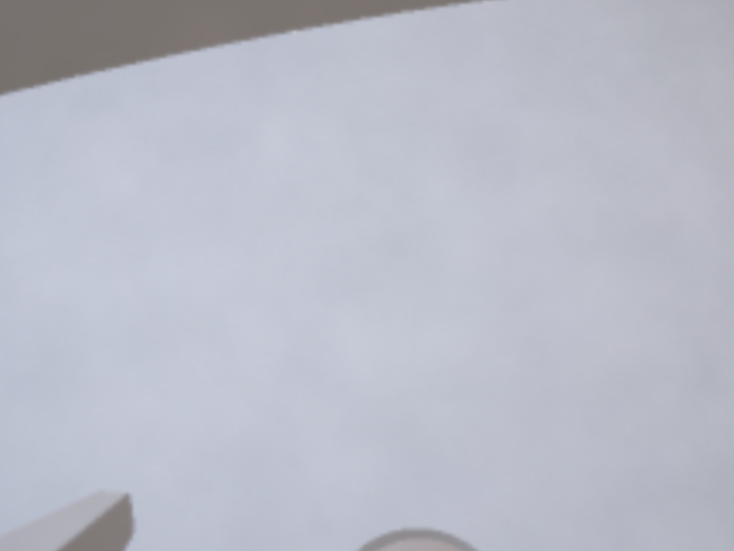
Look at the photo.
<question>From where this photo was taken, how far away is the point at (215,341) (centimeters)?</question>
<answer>Roughly 40.8 cm.</answer>
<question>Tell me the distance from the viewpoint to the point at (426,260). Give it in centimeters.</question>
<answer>I'd estimate 44.0 cm.</answer>
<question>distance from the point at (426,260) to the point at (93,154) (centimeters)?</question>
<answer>roughly 19.3 cm</answer>
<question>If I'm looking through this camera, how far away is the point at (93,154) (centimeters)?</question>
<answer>Maybe 45.2 cm.</answer>
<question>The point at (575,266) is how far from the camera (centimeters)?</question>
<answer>Looks like 44.7 cm.</answer>
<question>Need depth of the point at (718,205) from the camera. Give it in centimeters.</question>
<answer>The point at (718,205) sits about 47.6 cm away.</answer>
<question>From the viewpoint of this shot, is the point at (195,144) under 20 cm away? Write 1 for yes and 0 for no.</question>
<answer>0</answer>
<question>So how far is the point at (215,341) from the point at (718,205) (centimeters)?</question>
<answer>Around 30.2 cm, point to point.</answer>
